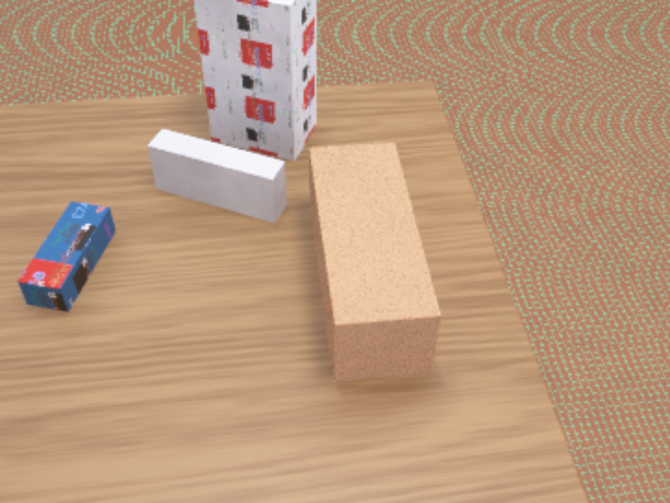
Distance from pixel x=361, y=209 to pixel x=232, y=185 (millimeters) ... 153
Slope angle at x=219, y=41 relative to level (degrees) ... 90
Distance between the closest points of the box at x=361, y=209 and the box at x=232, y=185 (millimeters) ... 24
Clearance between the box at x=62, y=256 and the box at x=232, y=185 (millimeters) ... 69
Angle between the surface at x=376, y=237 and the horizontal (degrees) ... 0
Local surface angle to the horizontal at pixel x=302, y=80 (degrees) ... 90
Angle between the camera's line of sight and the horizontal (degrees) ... 47
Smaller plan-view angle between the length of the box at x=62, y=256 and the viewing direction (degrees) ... 11
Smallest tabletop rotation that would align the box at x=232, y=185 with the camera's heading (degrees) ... 70
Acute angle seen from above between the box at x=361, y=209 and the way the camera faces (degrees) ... 7
